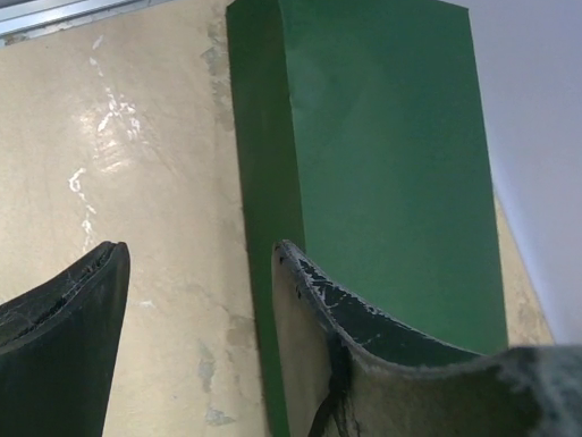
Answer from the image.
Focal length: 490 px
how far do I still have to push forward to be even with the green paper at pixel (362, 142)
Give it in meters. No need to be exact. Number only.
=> 0.19
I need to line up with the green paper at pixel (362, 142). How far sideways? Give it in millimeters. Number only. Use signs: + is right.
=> 117
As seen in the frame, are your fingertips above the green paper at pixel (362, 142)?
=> no
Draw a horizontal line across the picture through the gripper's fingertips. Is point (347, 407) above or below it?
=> below
